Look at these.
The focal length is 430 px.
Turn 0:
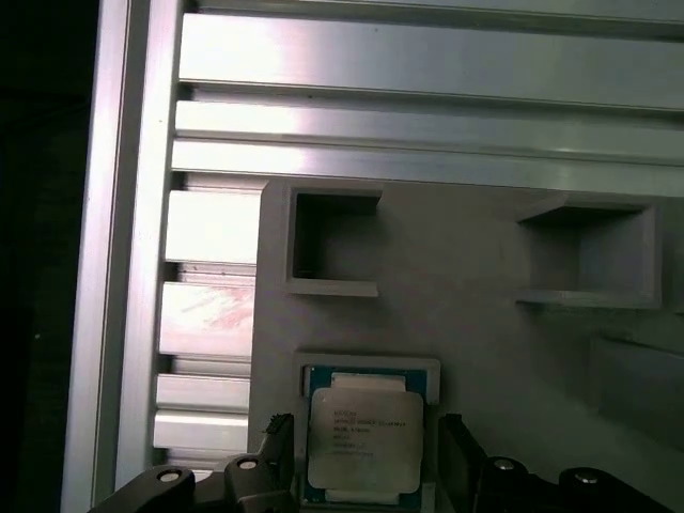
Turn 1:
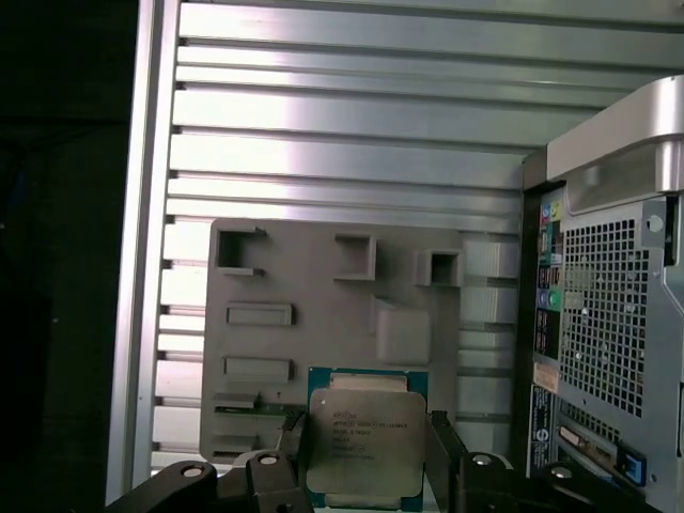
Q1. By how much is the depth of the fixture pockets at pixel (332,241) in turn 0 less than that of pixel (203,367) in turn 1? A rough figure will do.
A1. 18 centimetres

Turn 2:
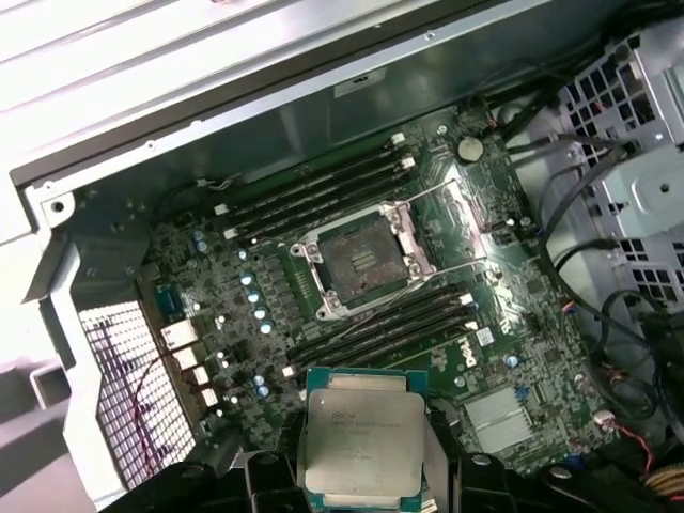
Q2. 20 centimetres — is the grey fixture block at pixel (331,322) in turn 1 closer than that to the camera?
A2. No

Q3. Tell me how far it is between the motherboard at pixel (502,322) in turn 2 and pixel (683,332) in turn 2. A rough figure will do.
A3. 12 centimetres

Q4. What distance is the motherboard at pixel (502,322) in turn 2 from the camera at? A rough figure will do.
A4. 34 centimetres

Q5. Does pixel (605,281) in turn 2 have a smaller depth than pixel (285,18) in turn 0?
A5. No

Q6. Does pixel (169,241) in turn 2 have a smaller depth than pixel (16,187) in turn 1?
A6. Yes

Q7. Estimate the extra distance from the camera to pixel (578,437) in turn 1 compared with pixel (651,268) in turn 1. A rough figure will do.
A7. 8 centimetres

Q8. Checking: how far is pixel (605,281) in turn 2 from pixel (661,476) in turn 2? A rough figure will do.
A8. 15 centimetres

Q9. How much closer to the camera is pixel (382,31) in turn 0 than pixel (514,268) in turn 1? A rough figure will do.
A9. 19 centimetres

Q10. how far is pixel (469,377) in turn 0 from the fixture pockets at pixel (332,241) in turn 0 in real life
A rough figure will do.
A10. 8 centimetres

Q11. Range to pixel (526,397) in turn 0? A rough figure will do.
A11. 18 centimetres

